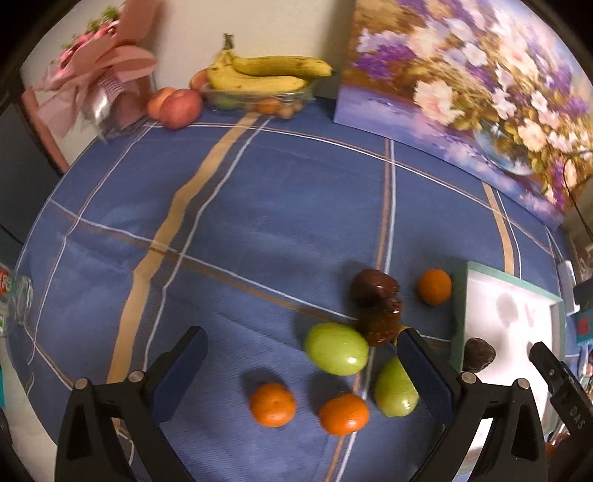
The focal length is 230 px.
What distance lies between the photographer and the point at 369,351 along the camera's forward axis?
0.18 meters

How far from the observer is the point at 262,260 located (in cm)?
21.2

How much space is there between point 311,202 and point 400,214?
0.10 metres

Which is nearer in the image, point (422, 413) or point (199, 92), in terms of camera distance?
point (422, 413)

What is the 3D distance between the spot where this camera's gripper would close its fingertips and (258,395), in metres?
0.07

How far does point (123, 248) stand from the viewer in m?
0.21

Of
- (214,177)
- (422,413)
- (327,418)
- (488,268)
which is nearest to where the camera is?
(327,418)

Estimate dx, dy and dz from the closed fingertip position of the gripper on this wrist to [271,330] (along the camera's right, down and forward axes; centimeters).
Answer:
(-2.4, 2.5, 5.6)

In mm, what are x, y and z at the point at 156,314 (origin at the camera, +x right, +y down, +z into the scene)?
(-136, 51, 182)

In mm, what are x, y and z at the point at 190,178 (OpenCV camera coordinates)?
(-138, -104, 251)

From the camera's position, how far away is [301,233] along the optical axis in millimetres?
226

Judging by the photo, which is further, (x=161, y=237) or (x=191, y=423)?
(x=161, y=237)

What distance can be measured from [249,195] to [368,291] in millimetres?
163

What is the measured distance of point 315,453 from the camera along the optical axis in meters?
0.14

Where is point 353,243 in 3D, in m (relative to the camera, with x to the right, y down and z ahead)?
(0.054, -0.017, 0.225)

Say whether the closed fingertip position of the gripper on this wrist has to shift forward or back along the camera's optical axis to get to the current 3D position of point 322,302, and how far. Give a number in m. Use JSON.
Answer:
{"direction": "forward", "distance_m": 0.069}

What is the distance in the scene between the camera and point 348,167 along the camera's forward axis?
270mm

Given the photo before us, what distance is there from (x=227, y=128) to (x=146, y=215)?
18.5 centimetres

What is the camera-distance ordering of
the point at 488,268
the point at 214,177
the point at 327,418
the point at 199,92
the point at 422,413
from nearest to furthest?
the point at 327,418
the point at 422,413
the point at 488,268
the point at 214,177
the point at 199,92

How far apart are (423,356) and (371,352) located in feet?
0.36

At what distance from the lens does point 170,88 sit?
0.933ft

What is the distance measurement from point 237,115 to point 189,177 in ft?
0.52

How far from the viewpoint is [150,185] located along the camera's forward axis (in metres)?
0.25

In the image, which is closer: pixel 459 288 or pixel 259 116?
pixel 459 288

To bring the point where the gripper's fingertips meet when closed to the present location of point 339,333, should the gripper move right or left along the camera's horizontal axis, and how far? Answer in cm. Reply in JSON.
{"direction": "right", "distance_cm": 2.9}

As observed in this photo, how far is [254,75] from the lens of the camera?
285 mm

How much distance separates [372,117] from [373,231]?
8.14 inches
